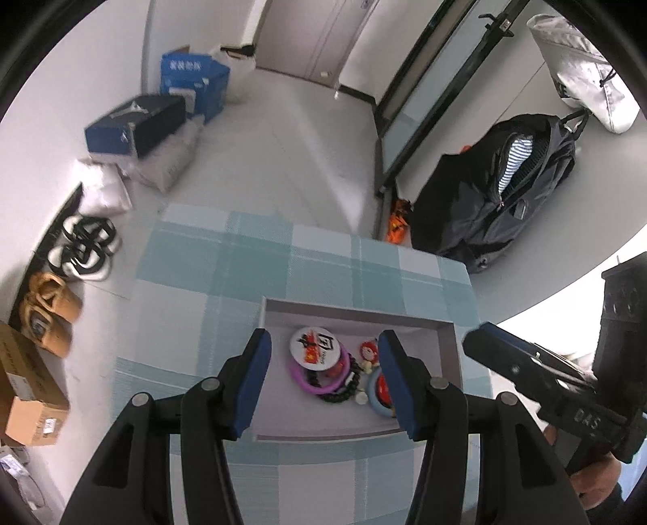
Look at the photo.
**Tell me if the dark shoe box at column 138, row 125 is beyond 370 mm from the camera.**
yes

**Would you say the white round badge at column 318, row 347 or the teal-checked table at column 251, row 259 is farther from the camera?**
the teal-checked table

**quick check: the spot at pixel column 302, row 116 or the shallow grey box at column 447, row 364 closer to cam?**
the shallow grey box at column 447, row 364

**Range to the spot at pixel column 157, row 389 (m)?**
0.153 m

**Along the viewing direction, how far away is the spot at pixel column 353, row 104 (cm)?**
169.6 cm

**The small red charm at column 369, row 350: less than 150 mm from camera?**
no

